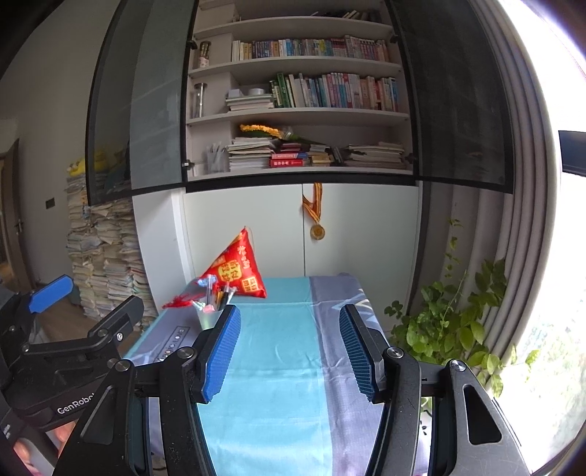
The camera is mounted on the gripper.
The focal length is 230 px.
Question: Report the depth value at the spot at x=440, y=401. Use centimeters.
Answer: 5.6 centimeters from the camera.

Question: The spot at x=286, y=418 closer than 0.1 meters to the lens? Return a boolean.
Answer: false

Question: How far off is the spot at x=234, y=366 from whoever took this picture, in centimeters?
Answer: Maybe 39.2 centimeters.

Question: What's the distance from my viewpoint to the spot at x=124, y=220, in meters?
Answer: That's 0.950 meters.

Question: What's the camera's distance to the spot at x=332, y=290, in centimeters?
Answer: It's about 67.1 centimeters away.

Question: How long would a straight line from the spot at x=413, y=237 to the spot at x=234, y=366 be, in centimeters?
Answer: It comes to 91.0 centimeters.

